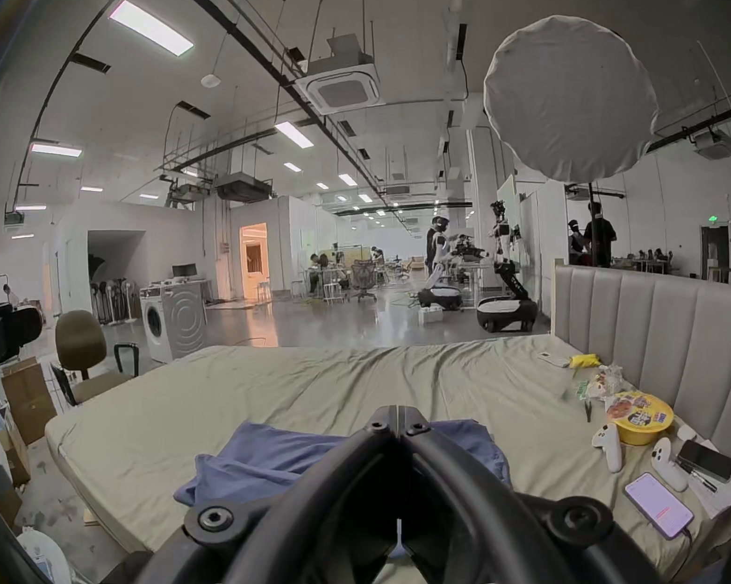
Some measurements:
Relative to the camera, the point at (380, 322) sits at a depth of 157.3in.
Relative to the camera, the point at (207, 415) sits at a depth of 26.6in.
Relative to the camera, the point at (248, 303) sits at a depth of 266.7in.
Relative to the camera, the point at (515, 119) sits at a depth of 36.7in.
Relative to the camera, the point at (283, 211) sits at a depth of 293.5in.
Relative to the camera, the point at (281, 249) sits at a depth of 296.6in.
